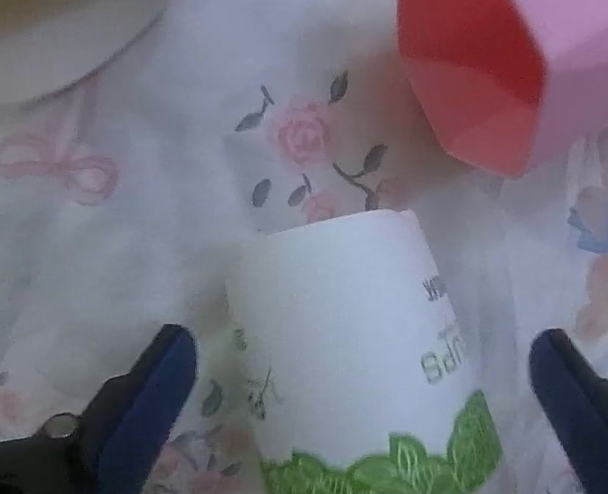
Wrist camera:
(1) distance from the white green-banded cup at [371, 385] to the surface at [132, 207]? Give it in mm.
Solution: My estimate is 93 millimeters.
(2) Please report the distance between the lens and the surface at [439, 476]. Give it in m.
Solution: Approximately 0.083 meters.
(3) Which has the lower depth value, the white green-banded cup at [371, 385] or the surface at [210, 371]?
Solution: That's the white green-banded cup at [371, 385].
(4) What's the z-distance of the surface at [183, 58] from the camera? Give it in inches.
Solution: Close to 5.3 inches.
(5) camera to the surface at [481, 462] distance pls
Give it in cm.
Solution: It's 8.8 centimeters away.
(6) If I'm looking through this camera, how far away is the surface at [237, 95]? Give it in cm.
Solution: Looks like 13.6 centimeters.
